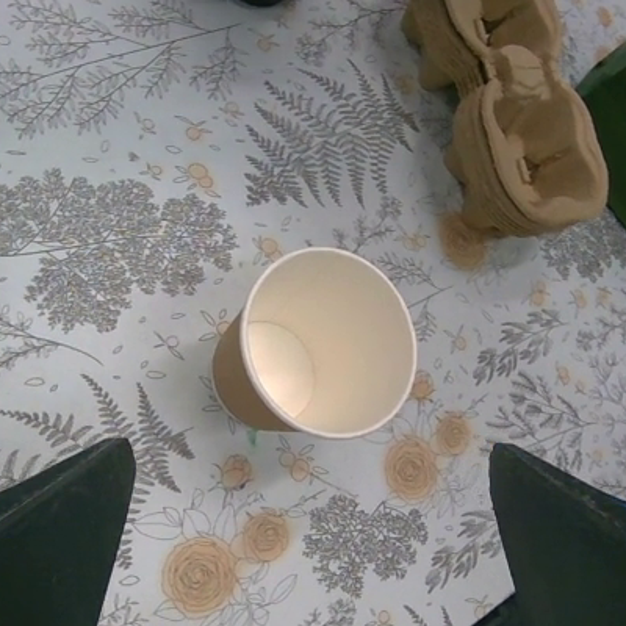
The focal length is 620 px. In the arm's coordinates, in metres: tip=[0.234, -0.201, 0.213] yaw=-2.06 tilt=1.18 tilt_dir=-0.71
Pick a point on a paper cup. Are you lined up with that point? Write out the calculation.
Paper cup: pixel (315, 359)
Where the gripper would land if lowered straight down: (138, 498)
Error right in the picture: about 0.094 m
Error up in the picture: about 0.084 m
Picture right, in the arm's axes = (cos(yaw), sin(yaw)) = (cos(-2.06), sin(-2.06)) = (-0.470, -0.883)
Picture up, in the arm's axes = (-sin(yaw), cos(yaw)) = (0.883, -0.470)
Move = error right * picture right + error up * picture up = 0.094 * (-0.470, -0.883) + 0.084 * (0.883, -0.470) = (0.030, -0.122) m
New position = tip + move = (0.234, -0.201) + (0.030, -0.122) = (0.264, -0.323) m
Distance to move = sqrt(0.030^2 + (-0.122)^2) = 0.126 m
Lined up (within 0.02 m)? 0.126 >= 0.02, so no
